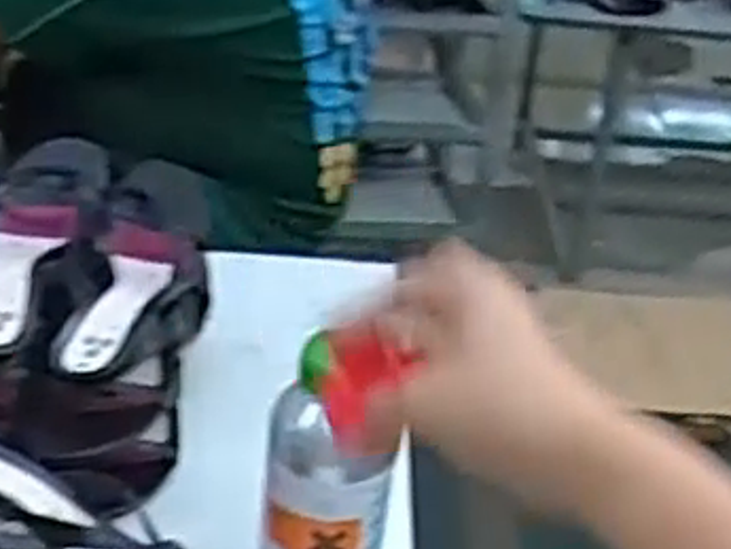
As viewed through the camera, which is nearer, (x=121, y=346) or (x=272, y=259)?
(x=121, y=346)

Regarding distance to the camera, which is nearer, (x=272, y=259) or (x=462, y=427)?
(x=462, y=427)

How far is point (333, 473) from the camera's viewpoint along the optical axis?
34.60 inches

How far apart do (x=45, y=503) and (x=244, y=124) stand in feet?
2.443

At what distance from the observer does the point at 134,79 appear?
1.543 metres

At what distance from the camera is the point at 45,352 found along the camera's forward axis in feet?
3.352

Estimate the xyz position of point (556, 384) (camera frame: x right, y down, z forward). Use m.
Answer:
(0.066, 0.038, 0.460)

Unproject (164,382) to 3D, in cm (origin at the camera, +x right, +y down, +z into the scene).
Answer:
(-16.4, 8.8, 106.6)

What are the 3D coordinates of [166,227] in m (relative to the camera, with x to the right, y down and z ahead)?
(-0.173, -0.041, 1.135)

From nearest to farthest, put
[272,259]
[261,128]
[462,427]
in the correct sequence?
1. [462,427]
2. [272,259]
3. [261,128]

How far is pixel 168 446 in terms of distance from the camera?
108.9 cm

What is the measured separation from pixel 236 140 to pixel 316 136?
0.097 m

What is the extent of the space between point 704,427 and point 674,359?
0.254 feet

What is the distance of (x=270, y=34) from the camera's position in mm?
1454

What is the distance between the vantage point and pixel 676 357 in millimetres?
1282

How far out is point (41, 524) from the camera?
0.849m

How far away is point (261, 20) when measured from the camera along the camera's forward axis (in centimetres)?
143.1

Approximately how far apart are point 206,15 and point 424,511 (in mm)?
673

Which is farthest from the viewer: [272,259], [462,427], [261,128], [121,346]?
[261,128]

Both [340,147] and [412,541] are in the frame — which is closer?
[412,541]

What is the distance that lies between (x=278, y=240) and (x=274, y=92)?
0.583 feet

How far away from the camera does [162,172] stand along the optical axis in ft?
3.719

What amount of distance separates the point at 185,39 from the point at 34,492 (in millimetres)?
748
